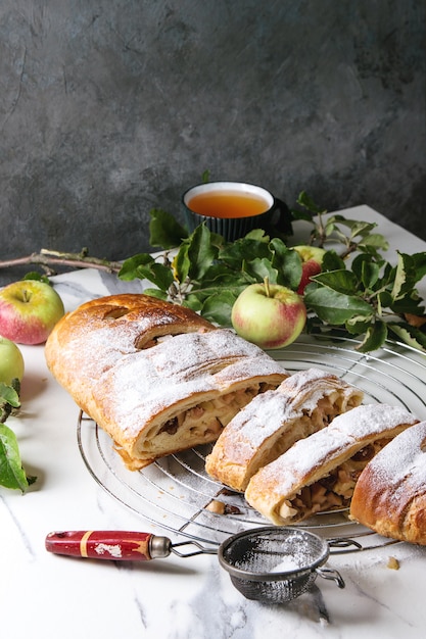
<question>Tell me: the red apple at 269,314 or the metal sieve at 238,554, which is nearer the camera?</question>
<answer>the metal sieve</answer>
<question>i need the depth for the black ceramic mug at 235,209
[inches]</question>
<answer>47.5 in</answer>
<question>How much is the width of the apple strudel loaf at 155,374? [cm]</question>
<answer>13.2 cm</answer>
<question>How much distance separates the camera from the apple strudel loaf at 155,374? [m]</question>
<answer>0.907 m</answer>
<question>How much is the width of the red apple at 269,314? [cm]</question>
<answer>6.5 cm</answer>
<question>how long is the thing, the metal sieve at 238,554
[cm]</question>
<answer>20.1 cm</answer>
